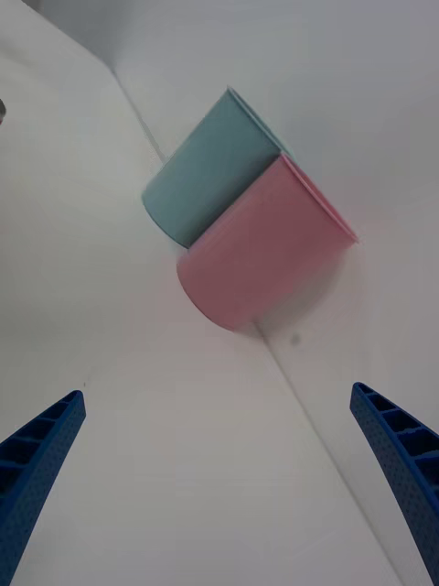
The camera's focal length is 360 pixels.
distance camera to the pink bin located at (262, 252): 469 mm
3D dist the light blue bin located at (200, 179) to the pink bin located at (262, 252): 168 mm
d(pixel (300, 414), pixel (34, 189)): 474 mm
distance from camera to the light blue bin located at (200, 179): 549 mm
lens-to-pixel (34, 189) distance: 413 mm
depth margin pixel (174, 204) over pixel (27, 147): 120 mm
pixel (315, 165) depth from viewpoint: 601 mm
